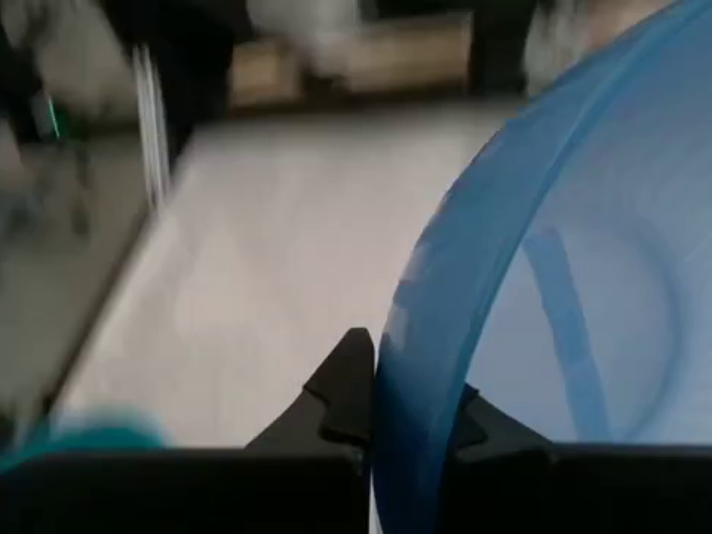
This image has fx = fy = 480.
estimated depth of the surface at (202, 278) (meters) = 0.515
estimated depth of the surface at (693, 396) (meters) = 0.151
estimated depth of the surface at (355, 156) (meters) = 0.632
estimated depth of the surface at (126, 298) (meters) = 0.510
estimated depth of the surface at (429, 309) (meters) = 0.077
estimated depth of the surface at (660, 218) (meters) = 0.136
